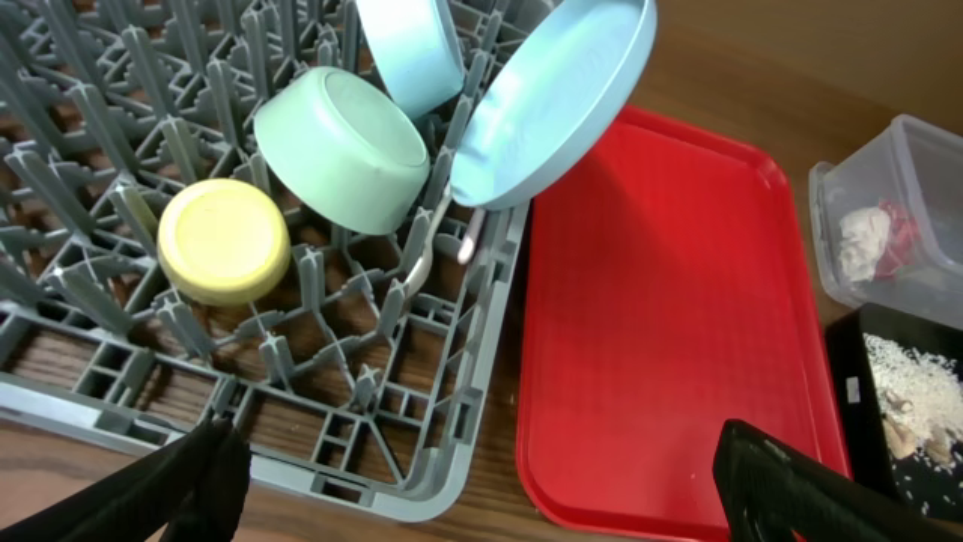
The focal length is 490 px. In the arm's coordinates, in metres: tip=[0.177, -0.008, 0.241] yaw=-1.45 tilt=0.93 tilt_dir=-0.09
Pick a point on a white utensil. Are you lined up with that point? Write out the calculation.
White utensil: pixel (419, 258)
Spot straight below the gripper: (376, 483)
Offset right in the image: about 0.013 m
Offset up in the image: about 0.145 m
Image right, in the arm's axes = (cos(yaw), sin(yaw)) = (cos(-1.45), sin(-1.45)) = (0.121, -0.993)
Image up, in the arm's axes = (-sin(yaw), cos(yaw)) = (0.993, 0.121)
Move = offset right * image right + offset up * image up = 0.013 * (0.121, -0.993) + 0.145 * (0.993, 0.121) = (0.146, 0.005) m
Target = tip + move = (0.177, -0.008) + (0.146, 0.005) = (0.323, -0.003) m
Distance to move = sqrt(0.146^2 + 0.005^2) = 0.146 m
Lined up (within 0.02 m)? 0.146 >= 0.02, so no
